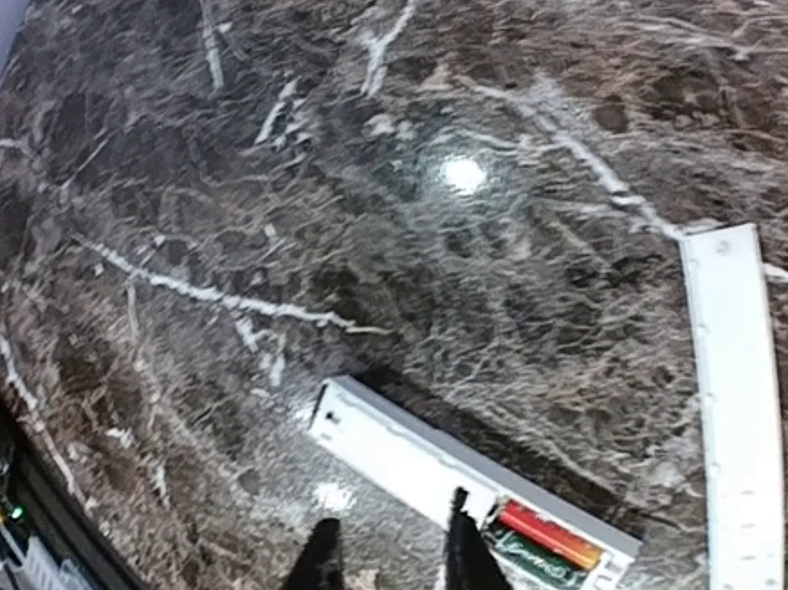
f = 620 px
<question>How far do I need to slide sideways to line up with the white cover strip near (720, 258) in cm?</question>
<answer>12.3 to the right</answer>
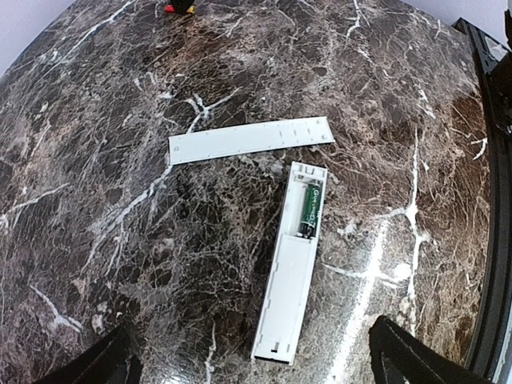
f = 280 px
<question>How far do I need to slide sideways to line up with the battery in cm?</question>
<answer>4.6 to the right</answer>
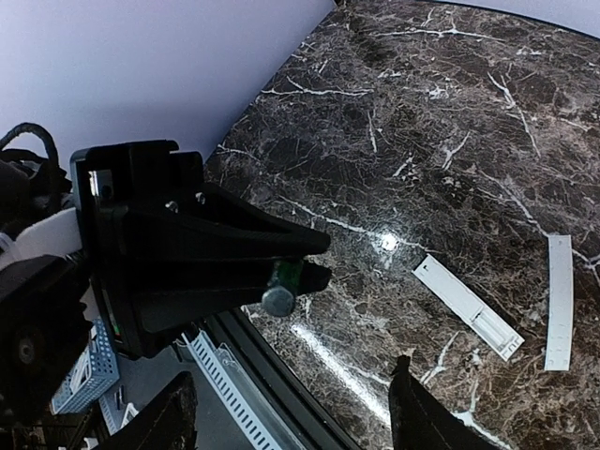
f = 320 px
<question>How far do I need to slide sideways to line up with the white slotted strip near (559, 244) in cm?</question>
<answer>30.1 to the right</answer>
